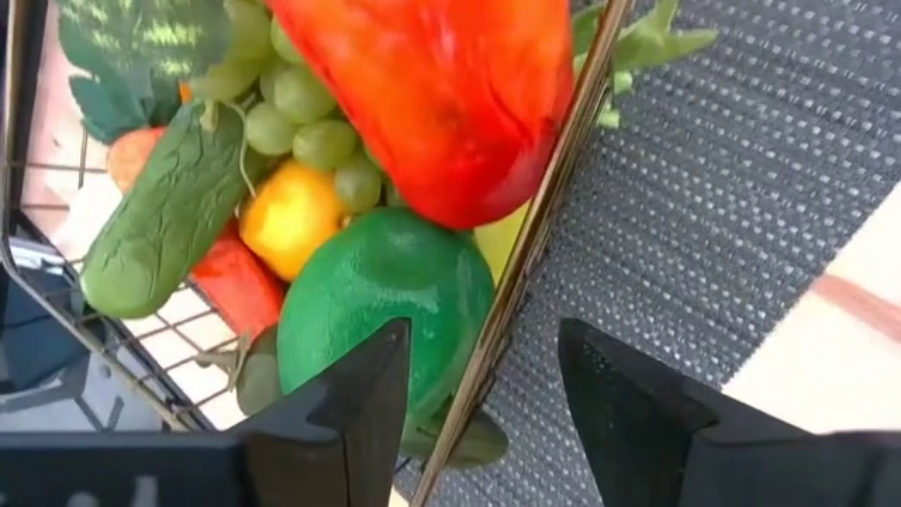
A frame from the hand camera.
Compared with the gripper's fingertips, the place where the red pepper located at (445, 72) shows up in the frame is higher.
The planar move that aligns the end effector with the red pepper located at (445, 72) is 0.010 meters to the left and 0.058 meters up.
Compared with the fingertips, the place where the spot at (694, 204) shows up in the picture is higher.
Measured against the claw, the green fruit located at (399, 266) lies left.
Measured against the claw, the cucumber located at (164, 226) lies left.
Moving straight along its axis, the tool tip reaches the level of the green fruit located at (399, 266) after 0.028 meters.
